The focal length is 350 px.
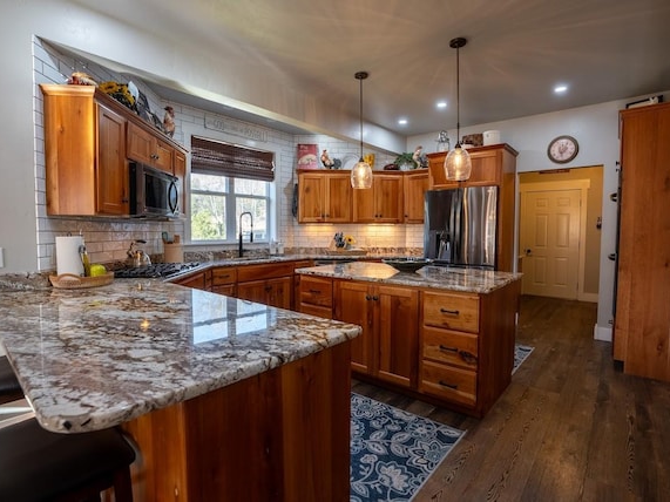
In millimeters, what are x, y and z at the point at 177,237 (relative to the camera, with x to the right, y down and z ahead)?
(-1690, -145, 3762)

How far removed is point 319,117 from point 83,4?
232 cm

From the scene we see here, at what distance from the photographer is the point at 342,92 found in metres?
3.81

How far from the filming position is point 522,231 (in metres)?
6.76

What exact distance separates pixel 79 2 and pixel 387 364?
3.21 meters

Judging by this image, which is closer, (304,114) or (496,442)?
(496,442)

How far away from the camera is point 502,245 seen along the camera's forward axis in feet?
13.9

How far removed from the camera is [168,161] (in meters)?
3.22

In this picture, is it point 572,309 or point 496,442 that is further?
point 572,309

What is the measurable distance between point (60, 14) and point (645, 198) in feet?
14.7

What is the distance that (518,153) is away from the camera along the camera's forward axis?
4.56 m

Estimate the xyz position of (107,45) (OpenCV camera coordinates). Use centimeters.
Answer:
(-156, -141, 239)

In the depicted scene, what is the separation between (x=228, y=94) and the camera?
3143 mm

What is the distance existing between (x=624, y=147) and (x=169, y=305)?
3.72m

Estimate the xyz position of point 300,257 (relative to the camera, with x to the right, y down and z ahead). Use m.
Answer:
(-0.45, 0.09, 4.67)

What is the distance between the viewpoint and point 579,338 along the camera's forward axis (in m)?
4.04

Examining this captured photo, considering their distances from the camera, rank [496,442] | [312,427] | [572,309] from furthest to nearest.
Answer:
1. [572,309]
2. [496,442]
3. [312,427]

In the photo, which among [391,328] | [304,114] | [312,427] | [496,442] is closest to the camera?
[312,427]

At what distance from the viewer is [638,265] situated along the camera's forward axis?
2972 mm

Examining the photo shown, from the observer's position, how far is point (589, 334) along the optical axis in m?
4.17

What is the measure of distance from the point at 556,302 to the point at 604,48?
4.34 metres

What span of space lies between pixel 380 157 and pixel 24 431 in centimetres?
534

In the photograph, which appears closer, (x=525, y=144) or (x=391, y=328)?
(x=391, y=328)
